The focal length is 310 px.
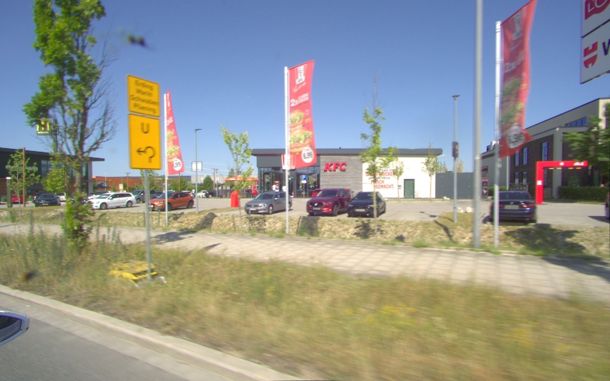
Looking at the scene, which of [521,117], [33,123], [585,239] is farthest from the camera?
[585,239]

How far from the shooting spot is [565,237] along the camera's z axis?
11803 millimetres

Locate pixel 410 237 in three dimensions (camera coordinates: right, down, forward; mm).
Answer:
(4817, 1798, 14260)

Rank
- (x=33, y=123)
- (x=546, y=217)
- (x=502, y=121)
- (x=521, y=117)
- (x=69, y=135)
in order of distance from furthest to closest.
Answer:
(x=546, y=217) > (x=502, y=121) > (x=521, y=117) > (x=69, y=135) > (x=33, y=123)

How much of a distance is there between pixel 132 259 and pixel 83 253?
2.96ft

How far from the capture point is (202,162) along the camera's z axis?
2292 cm

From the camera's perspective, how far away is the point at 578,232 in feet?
39.1

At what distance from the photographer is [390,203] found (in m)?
31.6

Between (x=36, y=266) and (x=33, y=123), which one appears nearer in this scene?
(x=36, y=266)

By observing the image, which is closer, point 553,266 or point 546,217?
point 553,266

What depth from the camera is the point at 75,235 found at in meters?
6.58

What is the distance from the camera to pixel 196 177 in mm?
22631

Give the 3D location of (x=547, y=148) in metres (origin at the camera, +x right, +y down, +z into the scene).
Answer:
(25.86, -4.87, 33.29)

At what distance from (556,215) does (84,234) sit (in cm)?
2190

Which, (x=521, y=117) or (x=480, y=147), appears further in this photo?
(x=521, y=117)

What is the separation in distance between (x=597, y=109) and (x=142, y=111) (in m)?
41.3

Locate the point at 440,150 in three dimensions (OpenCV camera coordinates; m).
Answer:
(15.95, -5.27, 36.86)

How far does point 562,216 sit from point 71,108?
71.2 feet

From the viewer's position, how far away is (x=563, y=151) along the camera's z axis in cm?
3173

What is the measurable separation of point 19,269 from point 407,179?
37298 mm

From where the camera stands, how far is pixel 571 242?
11.5 m

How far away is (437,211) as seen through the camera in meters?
21.6

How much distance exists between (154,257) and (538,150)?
4167 centimetres
